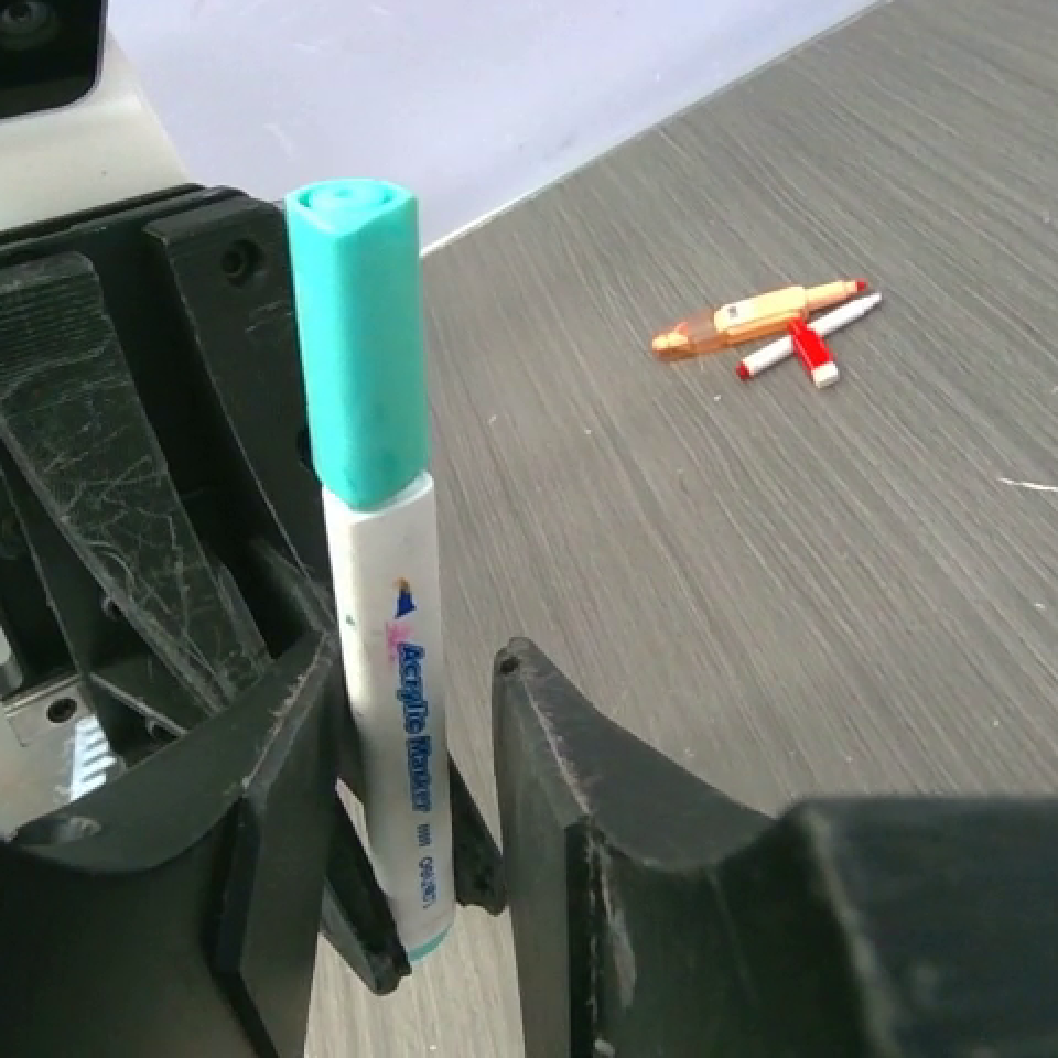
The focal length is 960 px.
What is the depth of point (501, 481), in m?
0.55
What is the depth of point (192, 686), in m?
0.15
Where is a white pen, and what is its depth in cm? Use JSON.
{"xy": [847, 314], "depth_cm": 49.9}
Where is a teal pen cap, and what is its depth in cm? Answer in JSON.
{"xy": [353, 232], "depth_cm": 8.1}
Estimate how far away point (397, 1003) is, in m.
0.39
